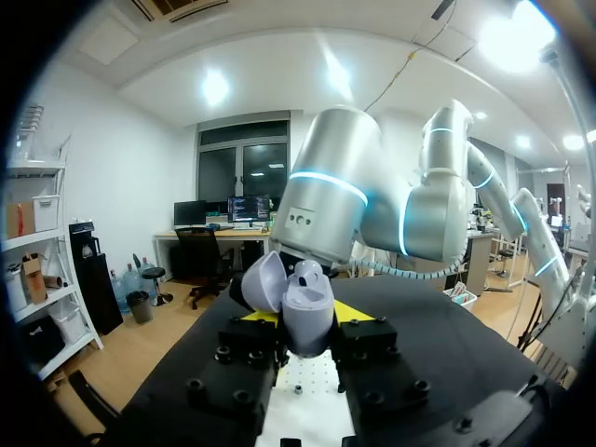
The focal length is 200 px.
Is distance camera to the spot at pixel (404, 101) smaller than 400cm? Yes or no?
Yes
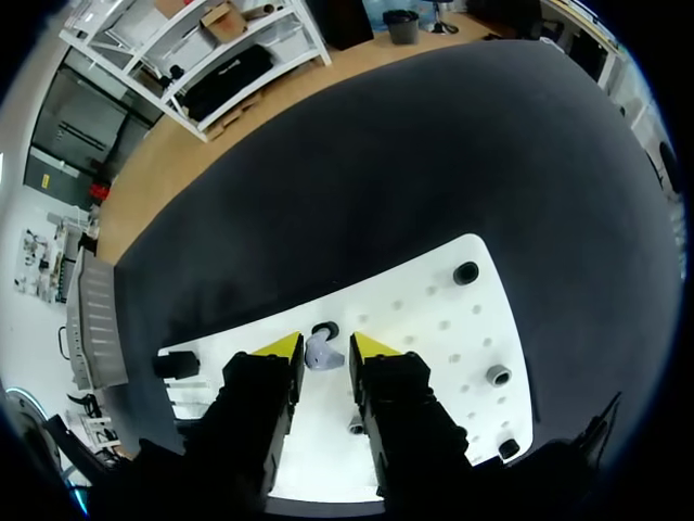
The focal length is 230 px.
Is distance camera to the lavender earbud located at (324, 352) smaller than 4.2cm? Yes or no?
No
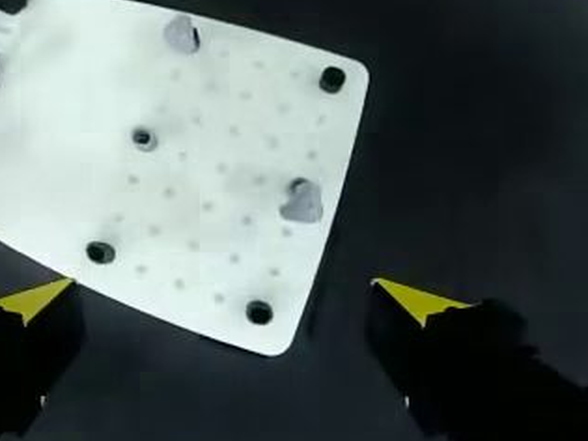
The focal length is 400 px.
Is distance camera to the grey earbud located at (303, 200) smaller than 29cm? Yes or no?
Yes
